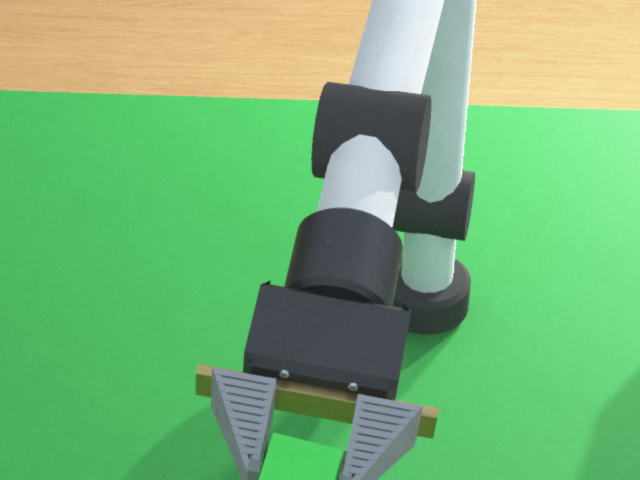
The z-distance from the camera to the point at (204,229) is 1.58 m.
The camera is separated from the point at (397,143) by 1.01 m.
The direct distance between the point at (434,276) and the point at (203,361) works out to 0.19 m.
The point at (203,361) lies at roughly 1.46 m from the camera.
